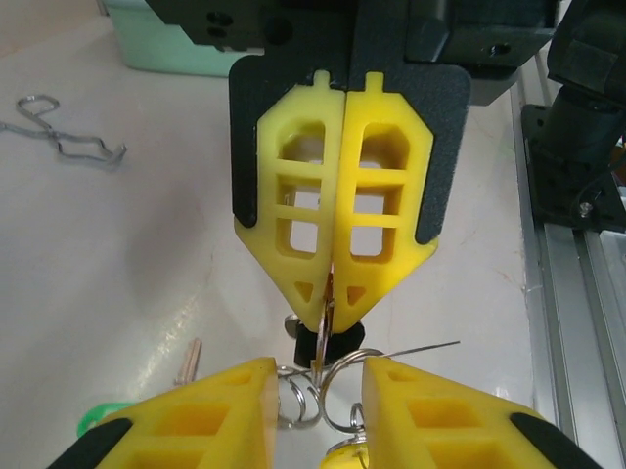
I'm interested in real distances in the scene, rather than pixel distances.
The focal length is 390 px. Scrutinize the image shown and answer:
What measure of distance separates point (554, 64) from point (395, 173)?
1.033 feet

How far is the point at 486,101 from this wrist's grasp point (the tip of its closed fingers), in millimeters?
101

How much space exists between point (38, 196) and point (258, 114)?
1.122 feet

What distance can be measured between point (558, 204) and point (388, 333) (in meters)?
0.20

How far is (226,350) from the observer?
0.23 m

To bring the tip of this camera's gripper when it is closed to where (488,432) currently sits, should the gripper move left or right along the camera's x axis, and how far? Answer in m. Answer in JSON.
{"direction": "right", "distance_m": 0.026}

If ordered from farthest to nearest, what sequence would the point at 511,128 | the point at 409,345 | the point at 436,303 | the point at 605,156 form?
the point at 511,128 > the point at 605,156 > the point at 436,303 > the point at 409,345

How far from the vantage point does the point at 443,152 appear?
0.08 metres

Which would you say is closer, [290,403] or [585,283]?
[290,403]

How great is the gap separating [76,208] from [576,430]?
0.39 metres

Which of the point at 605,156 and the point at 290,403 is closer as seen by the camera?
the point at 290,403

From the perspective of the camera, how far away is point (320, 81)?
0.08 meters

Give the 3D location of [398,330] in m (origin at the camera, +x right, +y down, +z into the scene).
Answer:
(0.054, 0.062, 0.246)

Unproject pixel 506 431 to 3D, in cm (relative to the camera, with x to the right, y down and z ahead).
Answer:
(3.0, 3.1, 6.0)

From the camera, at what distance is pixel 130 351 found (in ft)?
0.77

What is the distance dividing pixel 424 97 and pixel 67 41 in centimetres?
72.2

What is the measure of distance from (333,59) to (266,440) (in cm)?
8.1

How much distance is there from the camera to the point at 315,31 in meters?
0.08

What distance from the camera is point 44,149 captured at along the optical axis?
1.280 feet

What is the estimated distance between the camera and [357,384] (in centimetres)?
22.2

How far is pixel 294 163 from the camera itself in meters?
0.09

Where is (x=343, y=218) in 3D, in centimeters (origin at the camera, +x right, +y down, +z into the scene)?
(0.7, -0.4, 9.1)

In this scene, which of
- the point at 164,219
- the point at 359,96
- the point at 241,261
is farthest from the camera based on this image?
the point at 164,219

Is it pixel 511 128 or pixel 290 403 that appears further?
pixel 511 128

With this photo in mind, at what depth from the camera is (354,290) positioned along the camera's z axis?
3.95 inches

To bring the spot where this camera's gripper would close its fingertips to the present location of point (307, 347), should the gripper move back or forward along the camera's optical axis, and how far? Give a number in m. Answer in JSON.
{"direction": "forward", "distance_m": 0.024}

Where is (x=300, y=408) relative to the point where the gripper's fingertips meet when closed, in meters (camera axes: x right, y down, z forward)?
(-0.009, 0.061, 0.117)
